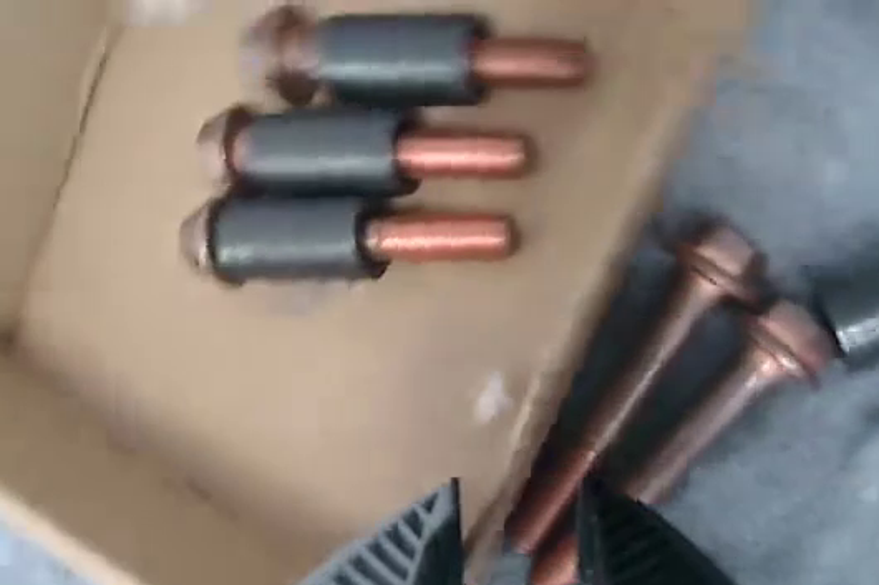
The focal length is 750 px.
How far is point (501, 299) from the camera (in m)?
0.160
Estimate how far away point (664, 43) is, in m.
0.150
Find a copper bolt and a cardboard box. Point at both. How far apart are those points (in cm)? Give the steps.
Copper bolt: pixel (407, 236), depth ≈ 15.5 cm
Cardboard box: pixel (204, 435), depth ≈ 18.2 cm
Gap across the image ≈ 6.8 cm
Depth gap = 18.2 - 15.5 = 2.7 cm
Total distance = √(gap across the image² + depth gap²) = √(6.8² + 2.7²) = 7.3 cm
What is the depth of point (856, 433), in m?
0.140
